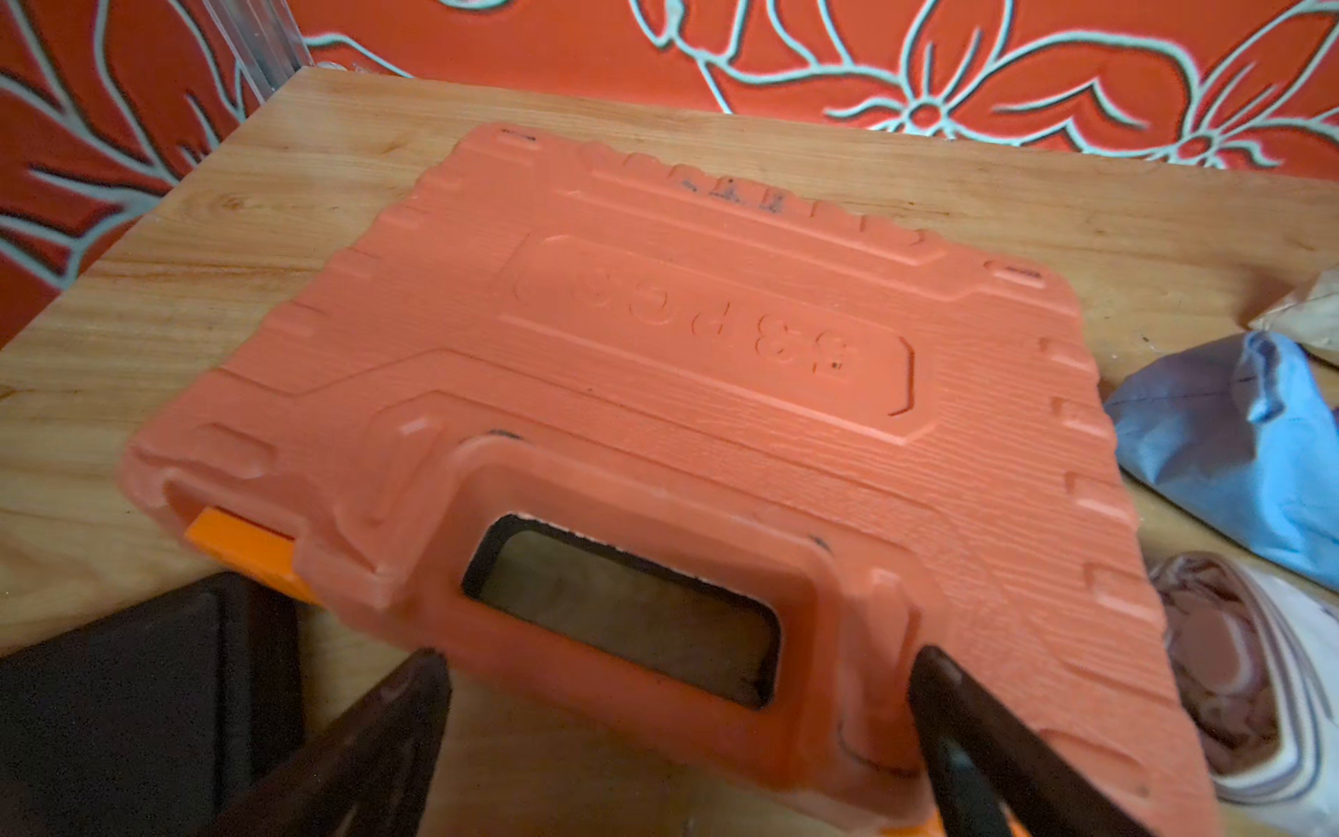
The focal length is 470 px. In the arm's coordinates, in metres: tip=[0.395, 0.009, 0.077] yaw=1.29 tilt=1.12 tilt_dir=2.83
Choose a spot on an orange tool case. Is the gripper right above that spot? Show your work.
Orange tool case: pixel (718, 376)
Where the gripper would land: (671, 688)
Gap right in the image: about 0.013 m
Gap up in the image: about 0.075 m
Image right, in the arm's axes = (cos(yaw), sin(yaw)) = (cos(1.29), sin(1.29)) = (0.277, 0.961)
Image up, in the arm's axes = (-sin(yaw), cos(yaw)) = (-0.961, 0.277)
Move = gap right * image right + gap up * image up = 0.013 * (0.277, 0.961) + 0.075 * (-0.961, 0.277) = (-0.068, 0.033) m
New position = tip + move = (0.395, 0.009) + (-0.068, 0.033) = (0.327, 0.042) m
Length of the move = sqrt((-0.068)^2 + 0.033^2) = 0.076 m
Lined up (within 0.02 m)? 0.076 >= 0.02, so no
